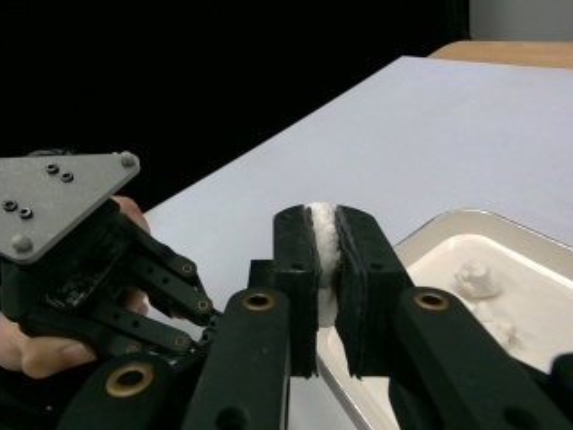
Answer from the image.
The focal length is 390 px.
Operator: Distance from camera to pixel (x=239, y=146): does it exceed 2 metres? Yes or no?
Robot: No.
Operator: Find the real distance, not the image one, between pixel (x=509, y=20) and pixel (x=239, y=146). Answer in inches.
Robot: 42.6 inches.
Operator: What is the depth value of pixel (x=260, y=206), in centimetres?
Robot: 42.9 centimetres.
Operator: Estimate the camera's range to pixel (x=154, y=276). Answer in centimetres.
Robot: 20.0 centimetres.
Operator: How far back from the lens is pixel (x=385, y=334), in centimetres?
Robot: 7.6 centimetres.
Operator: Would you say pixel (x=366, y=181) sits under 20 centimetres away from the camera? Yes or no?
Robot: No.
